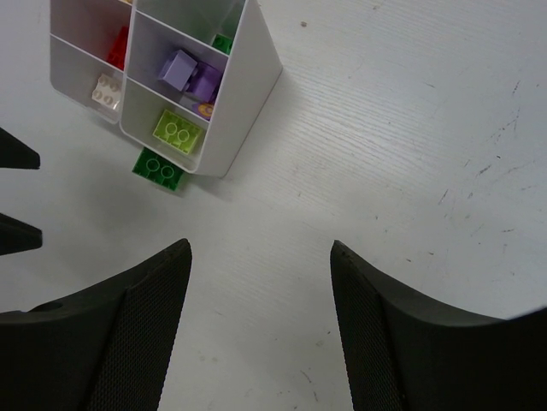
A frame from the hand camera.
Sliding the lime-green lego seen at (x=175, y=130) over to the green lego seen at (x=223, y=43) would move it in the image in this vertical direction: up.
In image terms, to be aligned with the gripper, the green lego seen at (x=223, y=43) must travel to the right.
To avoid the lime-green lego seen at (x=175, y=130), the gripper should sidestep right.
